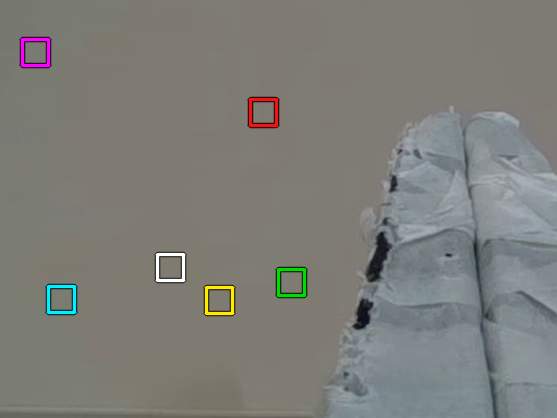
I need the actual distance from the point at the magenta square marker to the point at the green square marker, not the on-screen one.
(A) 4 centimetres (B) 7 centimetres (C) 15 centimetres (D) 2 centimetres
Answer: (C)
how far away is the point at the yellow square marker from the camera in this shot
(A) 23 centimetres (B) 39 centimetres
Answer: (A)
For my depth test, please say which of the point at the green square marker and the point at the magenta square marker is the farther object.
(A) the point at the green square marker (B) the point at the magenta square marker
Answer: (B)
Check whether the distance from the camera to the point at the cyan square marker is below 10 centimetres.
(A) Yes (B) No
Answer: (B)
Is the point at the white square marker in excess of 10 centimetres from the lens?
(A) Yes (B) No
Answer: (A)
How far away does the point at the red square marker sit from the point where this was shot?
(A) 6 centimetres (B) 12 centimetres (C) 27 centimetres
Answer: (C)
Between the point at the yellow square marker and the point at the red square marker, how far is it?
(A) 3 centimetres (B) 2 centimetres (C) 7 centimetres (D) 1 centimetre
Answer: (C)
